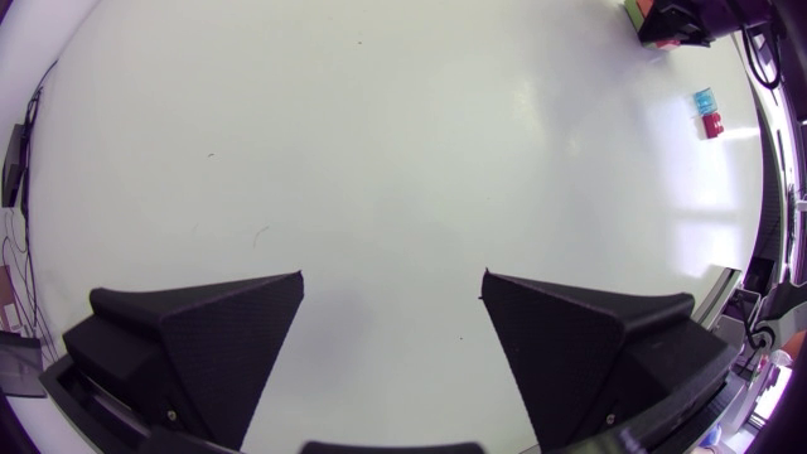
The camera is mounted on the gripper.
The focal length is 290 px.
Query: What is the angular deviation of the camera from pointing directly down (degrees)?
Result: 5
